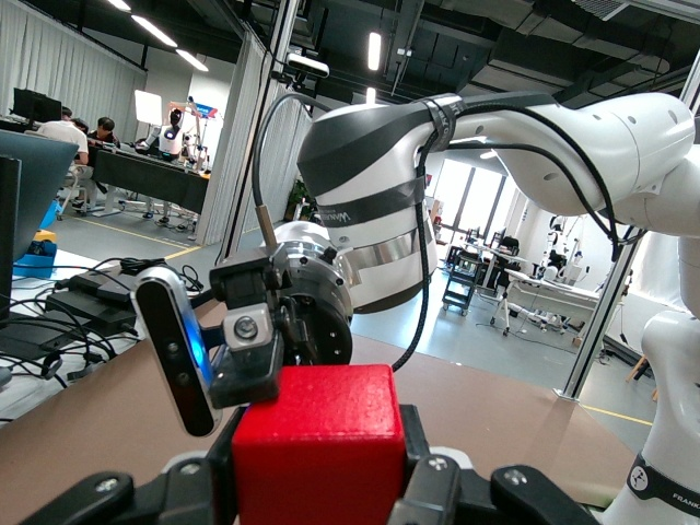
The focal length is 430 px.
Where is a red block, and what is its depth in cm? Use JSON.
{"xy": [319, 451], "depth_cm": 11.9}
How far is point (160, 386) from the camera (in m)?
0.794
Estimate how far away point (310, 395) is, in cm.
14.0
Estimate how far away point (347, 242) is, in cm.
34.7
